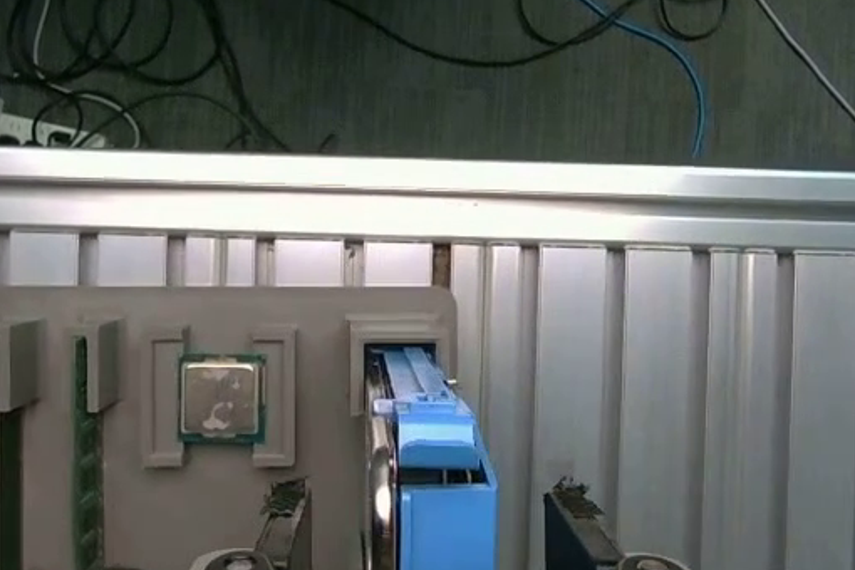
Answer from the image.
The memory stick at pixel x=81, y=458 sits 27 centimeters from the camera.
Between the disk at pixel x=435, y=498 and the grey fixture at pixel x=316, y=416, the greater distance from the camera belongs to the grey fixture.
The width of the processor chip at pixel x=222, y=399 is 4 centimeters.
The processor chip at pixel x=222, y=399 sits 28 centimeters from the camera.
